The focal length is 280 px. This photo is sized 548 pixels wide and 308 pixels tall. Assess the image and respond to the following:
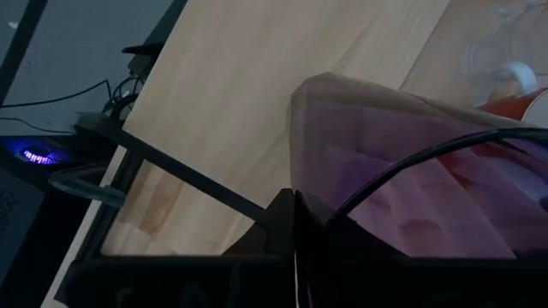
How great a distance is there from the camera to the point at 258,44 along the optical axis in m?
0.233

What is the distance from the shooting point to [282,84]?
23.6 centimetres

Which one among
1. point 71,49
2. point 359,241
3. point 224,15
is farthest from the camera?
point 71,49

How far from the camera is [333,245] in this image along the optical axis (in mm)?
64

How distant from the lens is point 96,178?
1.229ft

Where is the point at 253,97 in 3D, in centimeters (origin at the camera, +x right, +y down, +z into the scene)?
(-1.9, -5.0, 23.6)

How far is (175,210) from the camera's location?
1.289ft

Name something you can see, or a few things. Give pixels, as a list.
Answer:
- tumbler (411,197)

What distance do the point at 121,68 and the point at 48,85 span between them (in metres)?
0.342

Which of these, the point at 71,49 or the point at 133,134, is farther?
the point at 71,49

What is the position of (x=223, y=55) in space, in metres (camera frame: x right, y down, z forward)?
(-0.044, -0.085, 0.233)

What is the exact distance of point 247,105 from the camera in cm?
23.7

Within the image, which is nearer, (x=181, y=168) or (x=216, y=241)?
(x=181, y=168)

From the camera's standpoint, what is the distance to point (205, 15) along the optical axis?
0.751ft

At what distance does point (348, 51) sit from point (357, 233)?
0.202m

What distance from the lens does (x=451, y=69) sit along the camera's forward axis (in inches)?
14.88

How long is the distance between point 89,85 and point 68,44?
20.2 cm

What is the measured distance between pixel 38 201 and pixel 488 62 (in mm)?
808
